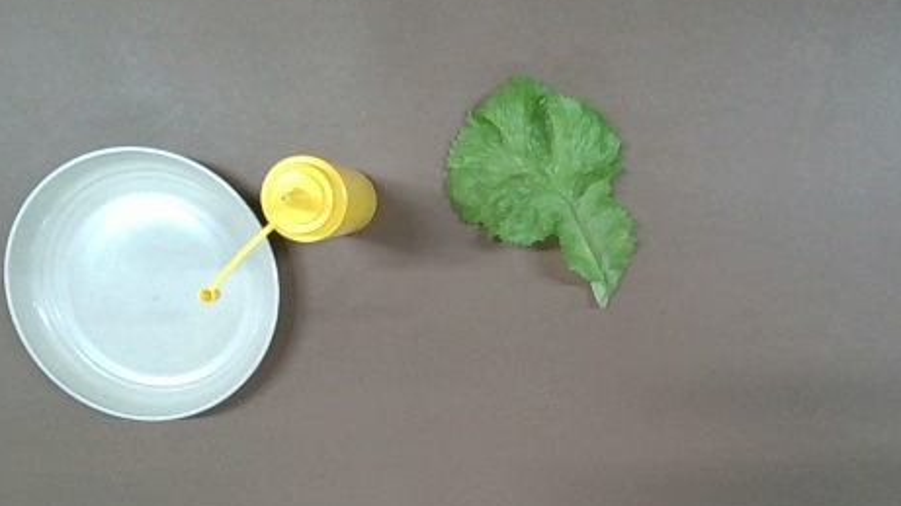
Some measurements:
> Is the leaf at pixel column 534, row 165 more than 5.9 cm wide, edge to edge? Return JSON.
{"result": true}
